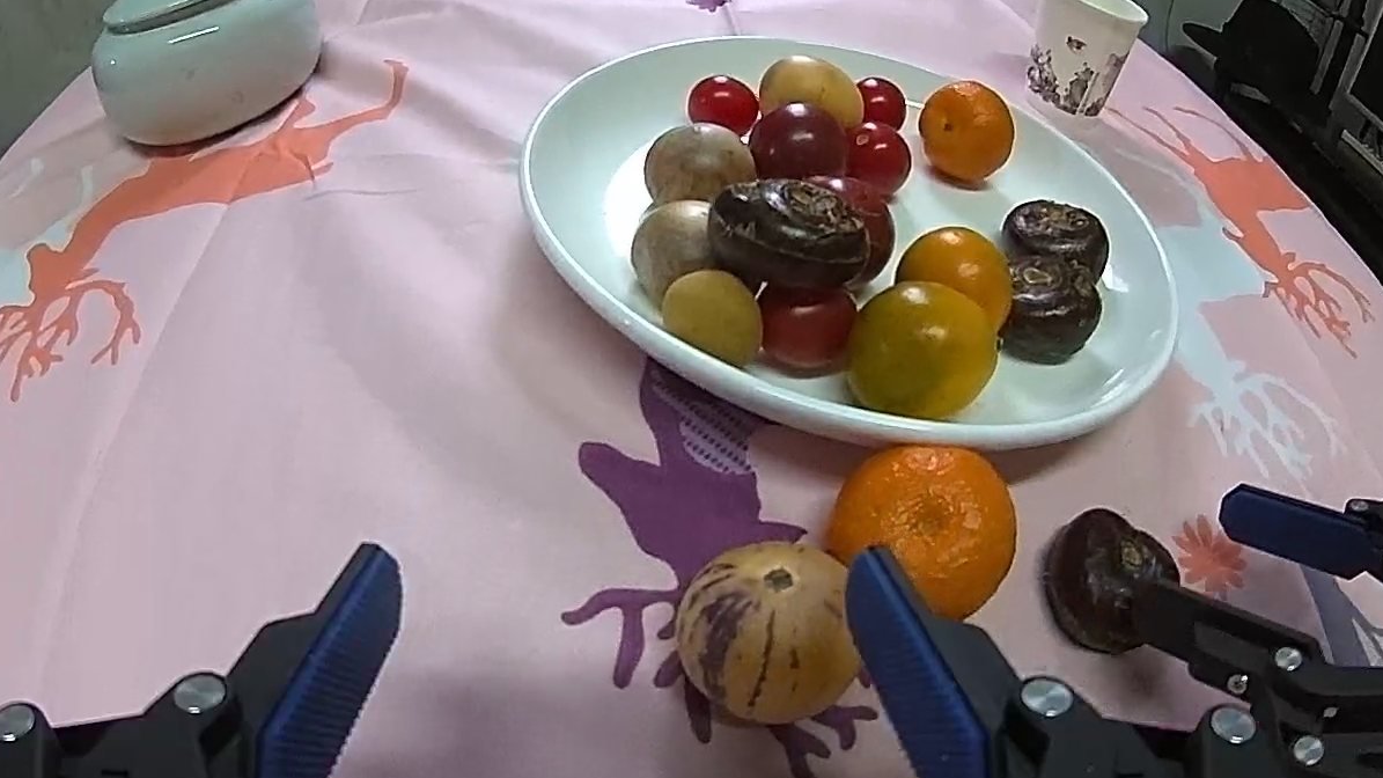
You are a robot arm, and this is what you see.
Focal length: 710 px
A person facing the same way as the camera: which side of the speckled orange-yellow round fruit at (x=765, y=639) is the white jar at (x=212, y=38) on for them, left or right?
left
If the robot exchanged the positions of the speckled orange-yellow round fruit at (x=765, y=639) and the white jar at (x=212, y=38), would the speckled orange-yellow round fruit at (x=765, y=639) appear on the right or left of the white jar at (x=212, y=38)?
left
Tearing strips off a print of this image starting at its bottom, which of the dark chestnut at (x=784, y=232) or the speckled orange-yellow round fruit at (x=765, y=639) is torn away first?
the speckled orange-yellow round fruit
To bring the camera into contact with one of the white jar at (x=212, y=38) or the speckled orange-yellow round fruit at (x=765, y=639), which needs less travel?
the speckled orange-yellow round fruit
